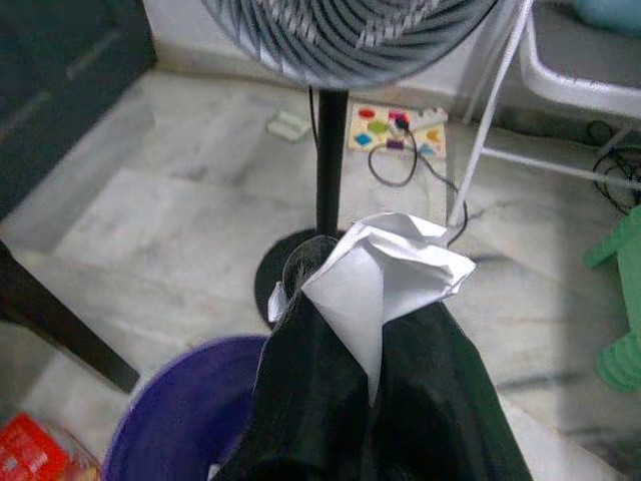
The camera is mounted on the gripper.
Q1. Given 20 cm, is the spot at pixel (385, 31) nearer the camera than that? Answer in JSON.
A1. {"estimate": false}

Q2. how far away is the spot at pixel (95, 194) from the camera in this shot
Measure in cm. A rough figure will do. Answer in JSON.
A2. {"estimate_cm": 98}

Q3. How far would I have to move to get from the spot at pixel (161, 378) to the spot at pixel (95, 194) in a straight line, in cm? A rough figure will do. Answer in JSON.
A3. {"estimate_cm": 69}

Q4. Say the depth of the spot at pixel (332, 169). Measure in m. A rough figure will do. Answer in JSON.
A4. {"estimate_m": 0.59}

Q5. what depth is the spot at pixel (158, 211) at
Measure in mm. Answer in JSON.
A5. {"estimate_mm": 952}

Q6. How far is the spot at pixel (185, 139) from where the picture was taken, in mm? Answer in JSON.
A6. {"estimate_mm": 1092}

